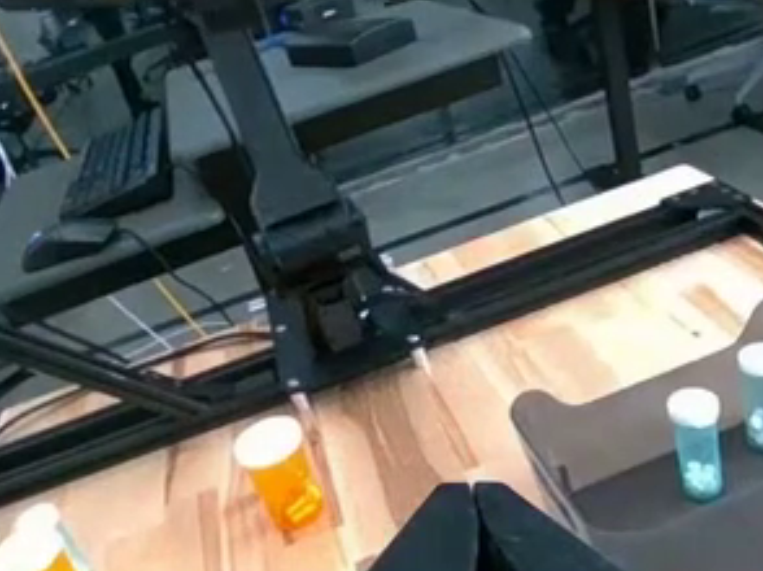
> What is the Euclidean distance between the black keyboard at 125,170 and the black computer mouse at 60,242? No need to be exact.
roughly 20 centimetres
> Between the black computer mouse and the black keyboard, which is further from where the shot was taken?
the black keyboard
